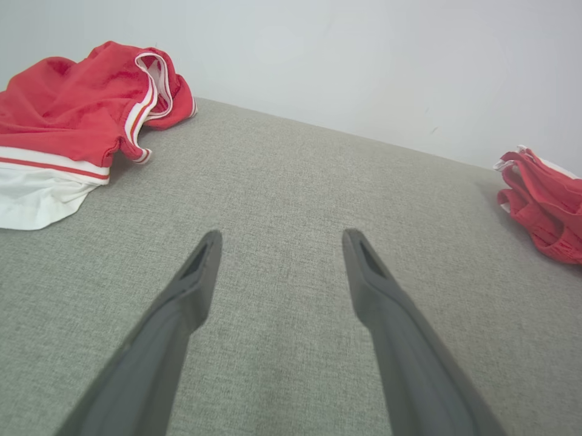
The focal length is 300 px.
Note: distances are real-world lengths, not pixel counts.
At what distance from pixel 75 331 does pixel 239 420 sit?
0.11 meters

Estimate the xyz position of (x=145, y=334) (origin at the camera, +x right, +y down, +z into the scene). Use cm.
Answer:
(-3.4, 2.8, 6.7)

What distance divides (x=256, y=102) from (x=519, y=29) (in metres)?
0.50

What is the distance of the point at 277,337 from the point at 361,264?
0.366 ft

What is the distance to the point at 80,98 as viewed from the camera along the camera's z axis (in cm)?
28.1

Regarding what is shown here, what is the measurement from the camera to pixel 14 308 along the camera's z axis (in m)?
0.16

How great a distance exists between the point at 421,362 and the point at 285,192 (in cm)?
22.6

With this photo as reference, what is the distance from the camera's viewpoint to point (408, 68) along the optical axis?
22.67 inches

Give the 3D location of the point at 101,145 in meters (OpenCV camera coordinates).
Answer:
(-0.151, -0.058, 0.227)

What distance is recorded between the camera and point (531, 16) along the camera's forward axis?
51.1cm

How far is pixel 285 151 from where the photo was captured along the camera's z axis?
34.8 centimetres

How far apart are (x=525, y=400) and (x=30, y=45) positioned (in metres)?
0.99

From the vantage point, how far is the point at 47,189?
8.35 inches

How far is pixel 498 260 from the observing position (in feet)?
0.88

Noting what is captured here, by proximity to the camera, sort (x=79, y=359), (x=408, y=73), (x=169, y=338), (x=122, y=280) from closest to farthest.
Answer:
(x=169, y=338)
(x=79, y=359)
(x=122, y=280)
(x=408, y=73)

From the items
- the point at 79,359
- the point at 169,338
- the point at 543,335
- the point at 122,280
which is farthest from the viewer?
the point at 543,335

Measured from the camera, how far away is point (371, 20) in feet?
1.78

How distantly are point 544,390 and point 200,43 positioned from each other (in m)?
0.71

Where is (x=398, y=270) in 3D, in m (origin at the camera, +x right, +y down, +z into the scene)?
(0.085, 0.042, 0.233)

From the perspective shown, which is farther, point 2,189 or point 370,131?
point 370,131

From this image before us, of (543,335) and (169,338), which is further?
(543,335)

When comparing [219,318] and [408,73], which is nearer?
[219,318]

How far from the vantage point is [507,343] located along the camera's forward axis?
8.13 inches
